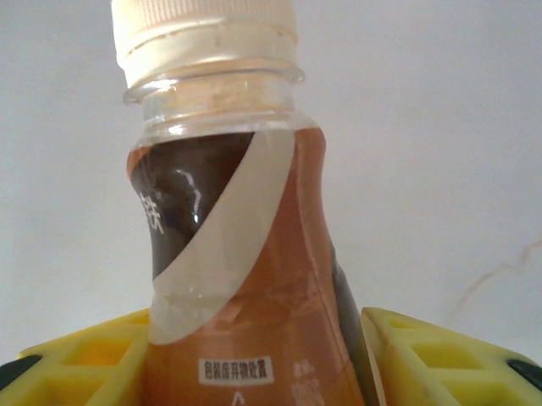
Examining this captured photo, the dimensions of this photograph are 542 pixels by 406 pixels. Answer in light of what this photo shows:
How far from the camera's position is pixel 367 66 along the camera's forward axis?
0.605ft

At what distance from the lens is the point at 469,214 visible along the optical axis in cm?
17.5

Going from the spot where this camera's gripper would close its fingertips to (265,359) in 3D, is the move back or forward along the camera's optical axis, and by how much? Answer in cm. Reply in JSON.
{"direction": "back", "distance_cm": 4.0}

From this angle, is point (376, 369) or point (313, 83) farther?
point (313, 83)

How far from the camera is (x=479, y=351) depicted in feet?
0.219

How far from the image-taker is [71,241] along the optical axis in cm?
21.3

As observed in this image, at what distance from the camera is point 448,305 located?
17.6 cm

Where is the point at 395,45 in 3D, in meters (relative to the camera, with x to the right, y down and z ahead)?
(0.069, -0.087, 0.182)

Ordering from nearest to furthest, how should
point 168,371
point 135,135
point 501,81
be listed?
point 168,371, point 501,81, point 135,135

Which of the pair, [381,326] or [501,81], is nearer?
[381,326]

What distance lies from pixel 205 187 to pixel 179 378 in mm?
33

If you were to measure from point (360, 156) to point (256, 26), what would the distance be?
13.4 cm

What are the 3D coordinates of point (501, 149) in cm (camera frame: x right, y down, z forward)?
(12.2, -2.8, 17.3)

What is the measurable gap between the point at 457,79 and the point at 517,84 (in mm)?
29

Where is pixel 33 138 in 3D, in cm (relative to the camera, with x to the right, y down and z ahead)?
(-15.6, -4.3, 21.8)

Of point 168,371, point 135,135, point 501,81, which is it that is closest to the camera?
point 168,371

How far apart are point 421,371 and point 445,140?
0.150 metres

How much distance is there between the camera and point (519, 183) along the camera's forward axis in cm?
17.1

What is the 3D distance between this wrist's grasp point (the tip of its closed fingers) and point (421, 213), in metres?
0.121

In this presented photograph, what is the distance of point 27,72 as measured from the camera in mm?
219

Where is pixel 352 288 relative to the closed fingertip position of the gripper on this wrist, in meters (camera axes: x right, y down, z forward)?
(0.045, 0.014, 0.090)

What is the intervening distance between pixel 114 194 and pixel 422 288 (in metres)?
0.189

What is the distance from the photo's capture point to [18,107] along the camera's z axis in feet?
0.723

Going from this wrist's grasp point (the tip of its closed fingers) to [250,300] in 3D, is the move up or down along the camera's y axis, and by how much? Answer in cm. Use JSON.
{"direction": "up", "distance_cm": 1.7}

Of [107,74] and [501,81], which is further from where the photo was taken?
[107,74]

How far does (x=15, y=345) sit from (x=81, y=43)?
204 millimetres

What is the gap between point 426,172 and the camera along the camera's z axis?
17.9 cm
